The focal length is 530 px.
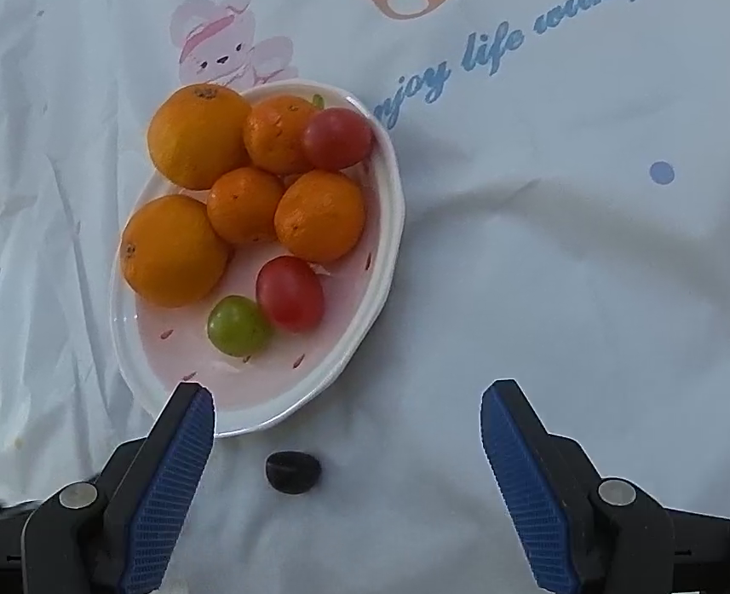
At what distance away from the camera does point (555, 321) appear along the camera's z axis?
0.190 meters

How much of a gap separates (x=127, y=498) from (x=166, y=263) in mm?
198

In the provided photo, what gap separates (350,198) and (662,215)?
13.3 cm

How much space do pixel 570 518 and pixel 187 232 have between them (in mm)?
236

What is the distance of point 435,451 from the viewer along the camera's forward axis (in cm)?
20.1

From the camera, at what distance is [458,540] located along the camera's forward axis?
0.186 meters

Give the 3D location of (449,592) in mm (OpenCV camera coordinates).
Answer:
(34, 117, 182)

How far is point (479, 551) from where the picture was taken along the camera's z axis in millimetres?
181

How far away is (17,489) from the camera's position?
31.8 cm

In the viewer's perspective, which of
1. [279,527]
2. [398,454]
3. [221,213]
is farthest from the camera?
[221,213]

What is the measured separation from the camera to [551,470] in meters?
0.085

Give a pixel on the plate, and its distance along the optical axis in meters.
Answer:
[352,348], 0.209 meters

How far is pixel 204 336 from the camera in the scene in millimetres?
288

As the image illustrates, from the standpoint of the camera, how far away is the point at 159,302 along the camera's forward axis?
0.273 m

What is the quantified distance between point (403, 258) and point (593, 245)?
0.271 ft

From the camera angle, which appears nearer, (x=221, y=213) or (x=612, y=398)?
(x=612, y=398)

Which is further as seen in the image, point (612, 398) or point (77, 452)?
point (77, 452)

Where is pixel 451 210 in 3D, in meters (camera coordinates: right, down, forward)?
(0.037, -0.037, 0.223)
